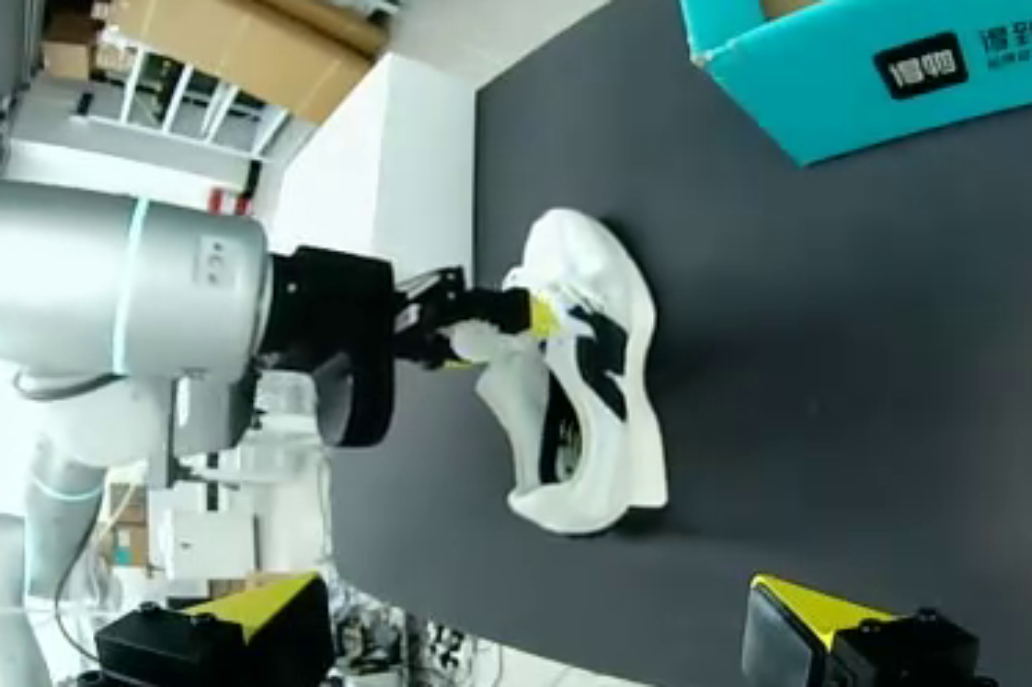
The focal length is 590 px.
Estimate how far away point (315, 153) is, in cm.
80.4
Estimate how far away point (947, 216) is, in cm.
31.5
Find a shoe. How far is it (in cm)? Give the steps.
Location: (558, 379)
Opposite edges: (480, 378), (643, 367)
Size in the image = sqrt((643 - 480)^2 + (378 - 367)^2) = 163 px
Real size: about 13.3 cm
Depth = focal length * real size / size in the image = 590 * 13.3 / 163 = 48.1 cm
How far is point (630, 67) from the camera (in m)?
0.54
